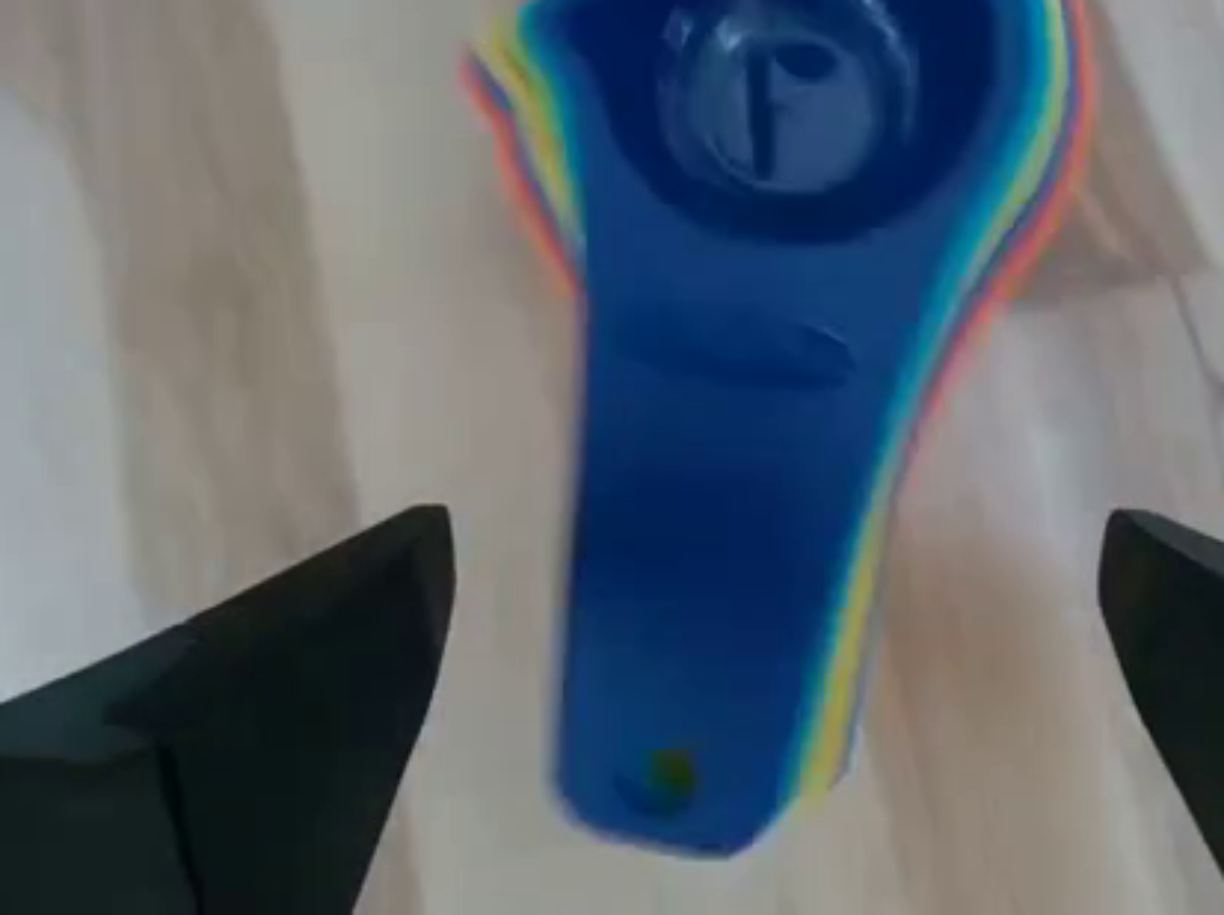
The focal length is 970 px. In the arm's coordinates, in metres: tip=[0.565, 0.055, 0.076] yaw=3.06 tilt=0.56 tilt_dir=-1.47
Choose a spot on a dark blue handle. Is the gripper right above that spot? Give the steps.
Dark blue handle: at (727, 531)
Going straight down, the gripper lands at: (793, 555)
Offset right in the picture ≈ -0.007 m
Offset up in the picture ≈ 0.003 m
Picture right, in the arm's axes = (cos(yaw), sin(yaw)) = (cos(3.06), sin(3.06)) = (-0.997, 0.082)
Picture up, in the arm's axes = (-sin(yaw), cos(yaw)) = (-0.082, -0.997)
Move = offset right × picture right + offset up × picture up = -0.007 × (-0.997, 0.082) + 0.003 × (-0.082, -0.997) = (0.007, -0.004) m
Goal = tip + move = (0.565, 0.055) + (0.007, -0.004) = (0.572, 0.051) m
Length of the move = √(0.007² + (-0.004)²) = 0.008 m
Lined up (within 0.02 m)? 0.008 < 0.02, so yes
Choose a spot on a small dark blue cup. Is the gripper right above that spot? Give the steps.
Small dark blue cup: at (789, 90)
Going straight down, the gripper lands at: (793, 555)
Offset right in the picture ≈ 0.000 m
Offset up in the picture ≈ 0.058 m
Picture right, in the arm's axes = (cos(yaw), sin(yaw)) = (cos(3.06), sin(3.06)) = (-0.997, 0.082)
Picture up, in the arm's axes = (-sin(yaw), cos(yaw)) = (-0.082, -0.997)
Move = offset right × picture right + offset up × picture up = 0.000 × (-0.997, 0.082) + 0.058 × (-0.082, -0.997) = (-0.005, -0.058) m
Goal = tip + move = (0.565, 0.055) + (-0.005, -0.058) = (0.560, -0.003) m
Length of the move = √((-0.005)² + (-0.058)²) = 0.058 m
Lined up (within 0.02 m)? 0.058 ≥ 0.02, so no
